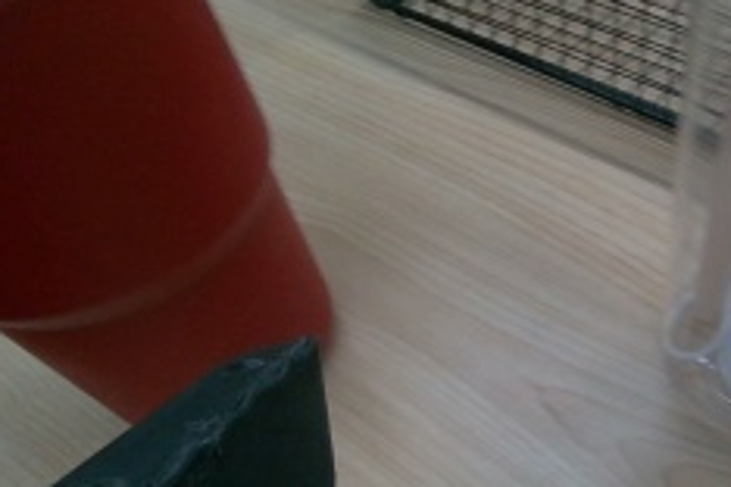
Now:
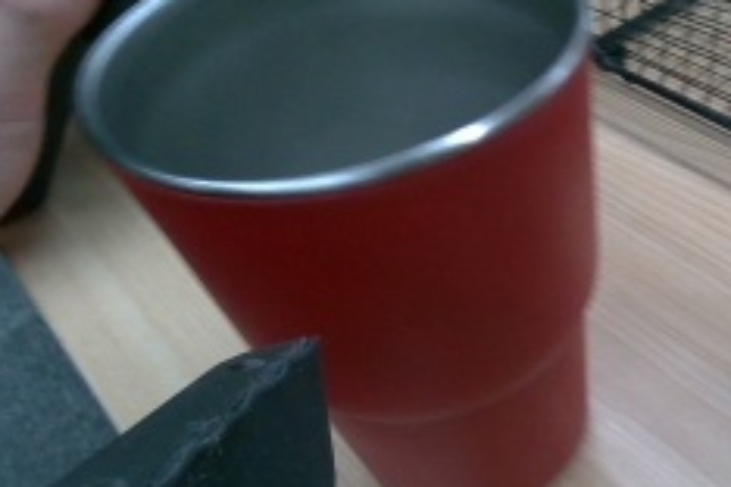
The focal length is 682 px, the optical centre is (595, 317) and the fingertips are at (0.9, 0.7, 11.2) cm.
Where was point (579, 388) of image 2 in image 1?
[317, 292]
